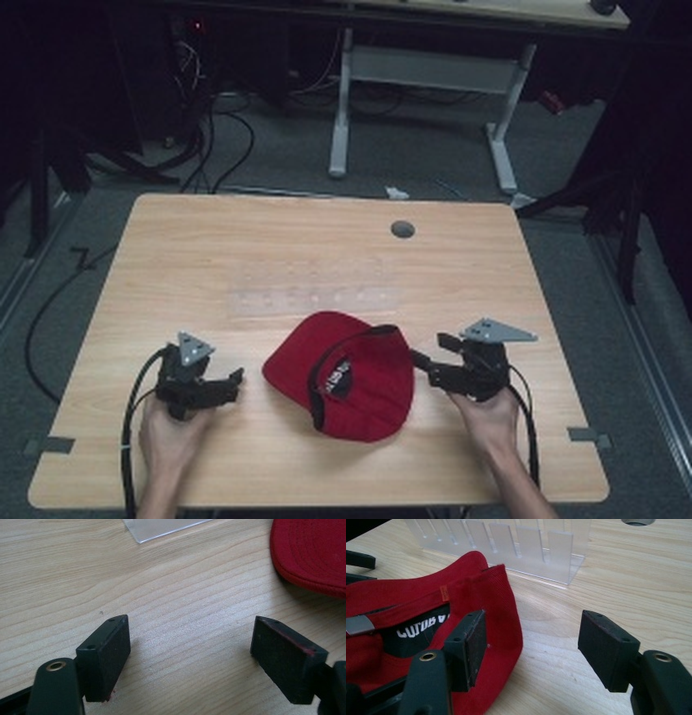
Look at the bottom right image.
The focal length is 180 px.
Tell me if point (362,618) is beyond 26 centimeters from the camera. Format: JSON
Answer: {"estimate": false}
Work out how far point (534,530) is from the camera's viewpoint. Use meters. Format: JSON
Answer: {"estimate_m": 0.185}
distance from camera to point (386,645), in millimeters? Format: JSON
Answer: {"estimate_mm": 186}
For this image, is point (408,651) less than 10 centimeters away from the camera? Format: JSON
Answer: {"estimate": false}
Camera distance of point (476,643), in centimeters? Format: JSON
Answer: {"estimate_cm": 8.4}
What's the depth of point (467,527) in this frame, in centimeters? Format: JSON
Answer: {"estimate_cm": 24.1}
